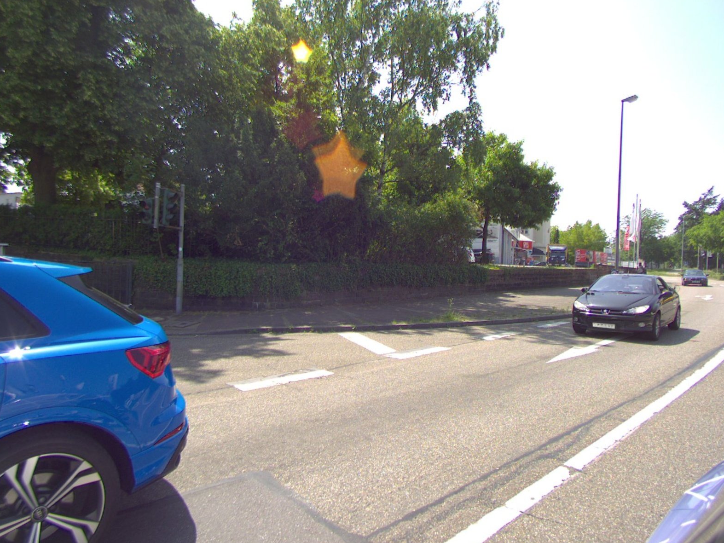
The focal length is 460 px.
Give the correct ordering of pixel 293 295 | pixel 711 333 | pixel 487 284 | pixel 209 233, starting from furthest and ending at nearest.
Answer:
pixel 487 284 → pixel 209 233 → pixel 293 295 → pixel 711 333

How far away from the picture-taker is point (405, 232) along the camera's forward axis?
17.7 meters

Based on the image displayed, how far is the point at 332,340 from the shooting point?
30.1 ft

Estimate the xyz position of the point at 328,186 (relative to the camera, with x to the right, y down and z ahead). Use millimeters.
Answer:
(-1059, -2580, 14312)

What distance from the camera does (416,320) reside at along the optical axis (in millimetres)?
11857

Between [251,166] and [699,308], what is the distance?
16200 mm

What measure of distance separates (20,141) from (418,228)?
13538mm

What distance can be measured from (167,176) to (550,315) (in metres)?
11.6

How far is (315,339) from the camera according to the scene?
9.27 metres

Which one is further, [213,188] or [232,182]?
[213,188]

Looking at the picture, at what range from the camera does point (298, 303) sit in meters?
13.9

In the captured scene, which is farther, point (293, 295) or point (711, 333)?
point (293, 295)

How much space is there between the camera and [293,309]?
13.5 metres

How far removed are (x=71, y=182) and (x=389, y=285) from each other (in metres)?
19.0

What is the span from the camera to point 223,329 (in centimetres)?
1016

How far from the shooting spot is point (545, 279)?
26.8 meters

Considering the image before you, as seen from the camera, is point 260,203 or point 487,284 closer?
point 260,203

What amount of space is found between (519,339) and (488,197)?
60.2 ft

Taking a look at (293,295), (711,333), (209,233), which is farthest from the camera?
(209,233)

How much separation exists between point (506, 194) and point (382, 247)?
12.5m

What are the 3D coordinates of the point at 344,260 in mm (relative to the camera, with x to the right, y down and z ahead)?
(-624, -376, 15831)

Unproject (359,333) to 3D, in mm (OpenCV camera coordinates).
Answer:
(-69, 1338, 10296)

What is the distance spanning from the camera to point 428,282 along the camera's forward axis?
18620mm
